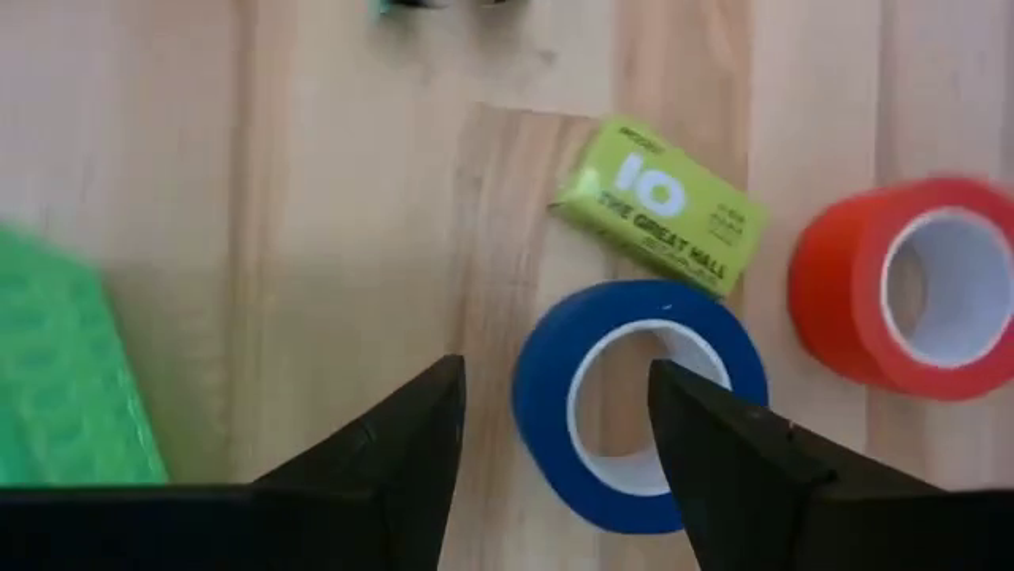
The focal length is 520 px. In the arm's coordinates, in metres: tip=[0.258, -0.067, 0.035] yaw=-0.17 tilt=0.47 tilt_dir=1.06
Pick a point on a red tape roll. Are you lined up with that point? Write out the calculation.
Red tape roll: pixel (945, 362)
Going straight down, the gripper lands at: (548, 377)
Offset right in the image ≈ 0.107 m
Offset up in the image ≈ 0.003 m
Image right, in the arm's axes = (cos(yaw), sin(yaw)) = (cos(-0.17), sin(-0.17)) = (0.986, -0.169)
Image up, in the arm's axes = (-sin(yaw), cos(yaw)) = (0.169, 0.986)
Move = offset right × image right + offset up × image up = 0.107 × (0.986, -0.169) + 0.003 × (0.169, 0.986) = (0.106, -0.015) m
Target = tip + move = (0.258, -0.067) + (0.106, -0.015) = (0.364, -0.082) m
Distance to move = √(0.106² + (-0.015)²) = 0.107 m
Lined up (within 0.02 m)? 0.107 ≥ 0.02, so no
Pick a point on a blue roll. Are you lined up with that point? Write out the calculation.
Blue roll: pixel (610, 486)
Going straight down, the gripper lands at: (548, 377)
Offset right in the image ≈ 0.014 m
Offset up in the image ≈ -0.025 m
Image right, in the arm's axes = (cos(yaw), sin(yaw)) = (cos(-0.17), sin(-0.17)) = (0.986, -0.169)
Image up, in the arm's axes = (-sin(yaw), cos(yaw)) = (0.169, 0.986)
Move = offset right × image right + offset up × image up = 0.014 × (0.986, -0.169) + (-0.025) × (0.169, 0.986) = (0.010, -0.027) m
Target = tip + move = (0.258, -0.067) + (0.010, -0.027) = (0.268, -0.094) m
Distance to move = √(0.010² + (-0.027)²) = 0.029 m
Lined up (within 0.02 m)? 0.029 ≥ 0.02, so no
